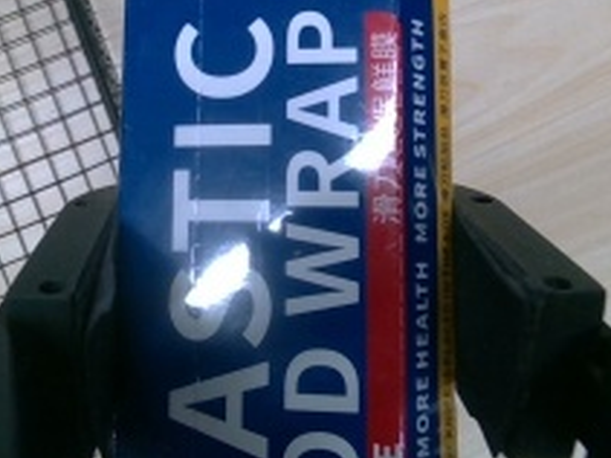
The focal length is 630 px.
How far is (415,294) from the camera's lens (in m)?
0.08

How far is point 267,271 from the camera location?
0.08 meters

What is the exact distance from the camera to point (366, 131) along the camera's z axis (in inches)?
3.30

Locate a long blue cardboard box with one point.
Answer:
(285, 204)

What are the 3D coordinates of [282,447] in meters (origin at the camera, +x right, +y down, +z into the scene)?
(-0.003, 0.027, 0.081)

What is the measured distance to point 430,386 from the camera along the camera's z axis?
0.275ft

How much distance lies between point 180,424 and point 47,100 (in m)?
0.22

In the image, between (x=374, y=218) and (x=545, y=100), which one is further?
(x=545, y=100)

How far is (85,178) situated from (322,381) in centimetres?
21.3

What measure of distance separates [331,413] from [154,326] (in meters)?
0.03

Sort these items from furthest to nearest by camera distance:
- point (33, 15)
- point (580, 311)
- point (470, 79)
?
point (470, 79)
point (33, 15)
point (580, 311)

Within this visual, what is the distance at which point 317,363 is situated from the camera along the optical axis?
0.267 feet

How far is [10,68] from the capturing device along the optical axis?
10.13 inches

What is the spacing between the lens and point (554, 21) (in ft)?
0.95

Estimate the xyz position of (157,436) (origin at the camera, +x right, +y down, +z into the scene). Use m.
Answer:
(-0.020, 0.027, 0.083)

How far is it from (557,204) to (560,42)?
7.2 centimetres

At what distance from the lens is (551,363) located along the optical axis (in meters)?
0.07

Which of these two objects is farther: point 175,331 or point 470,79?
point 470,79
